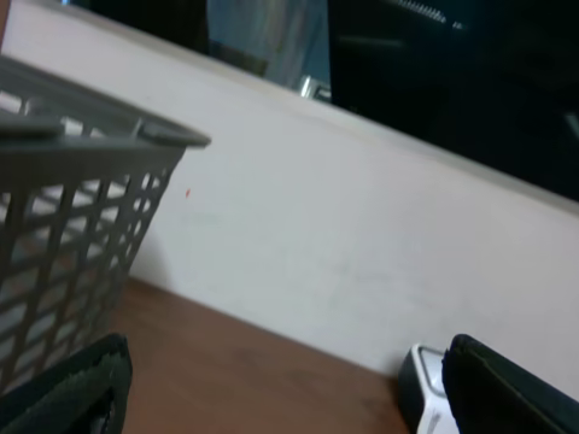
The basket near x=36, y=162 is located 0.12 meters from the end effector's fingertips.
